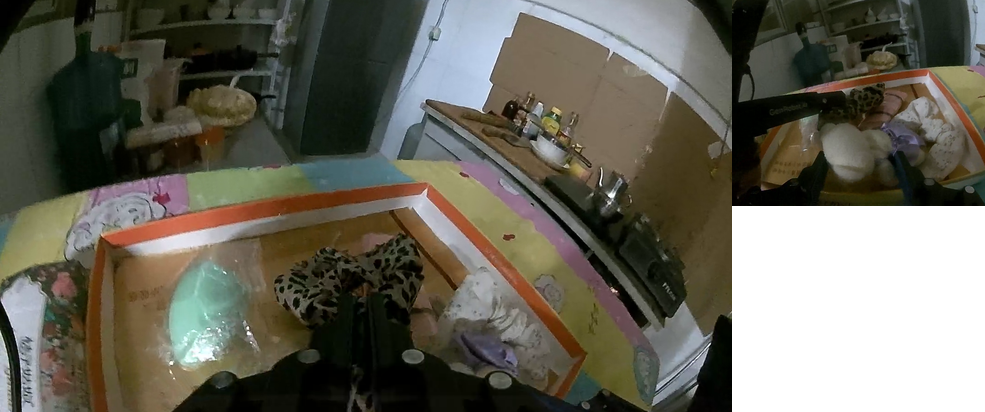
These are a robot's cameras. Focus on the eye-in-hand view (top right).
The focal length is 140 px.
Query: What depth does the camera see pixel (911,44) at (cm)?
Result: 185.6 centimetres
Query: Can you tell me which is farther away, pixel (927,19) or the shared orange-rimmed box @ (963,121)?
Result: pixel (927,19)
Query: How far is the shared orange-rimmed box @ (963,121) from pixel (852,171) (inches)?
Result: 5.6 inches
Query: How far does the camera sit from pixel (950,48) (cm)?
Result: 148.8 centimetres
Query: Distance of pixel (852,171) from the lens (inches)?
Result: 3.5 inches
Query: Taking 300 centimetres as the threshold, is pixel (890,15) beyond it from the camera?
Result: no
